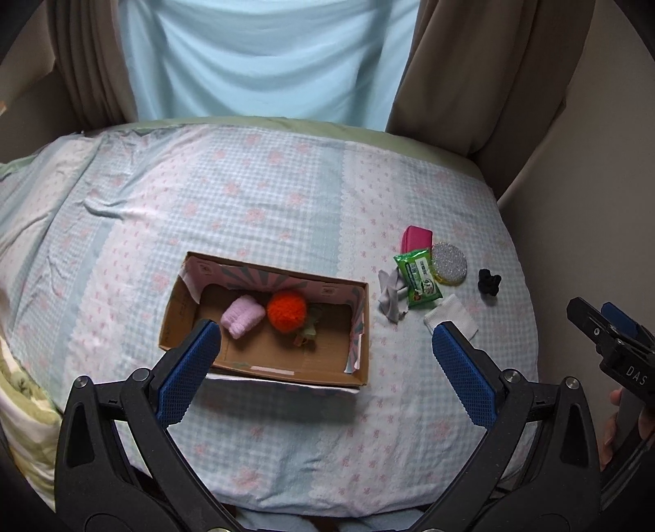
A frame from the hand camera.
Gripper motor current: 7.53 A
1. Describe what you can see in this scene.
A bed with a pale blue and white patterned sheet holds an open cardboard box with a few soft-looking items inside, including a fluffy orange ball. To the right of the box are several small things, such as a shiny green packet, a pink item and a round grey pad. Black gripper arms with blue pads reach in from the bottom, and curtains hang at the back.
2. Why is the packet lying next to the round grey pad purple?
It isn't purple; it's green.
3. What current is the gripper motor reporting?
The gripper motor is reporting 7.53 A.
4. Estimate the distance from the camera to the green wipes pack at pixel column 418, row 278. [metres]
0.491
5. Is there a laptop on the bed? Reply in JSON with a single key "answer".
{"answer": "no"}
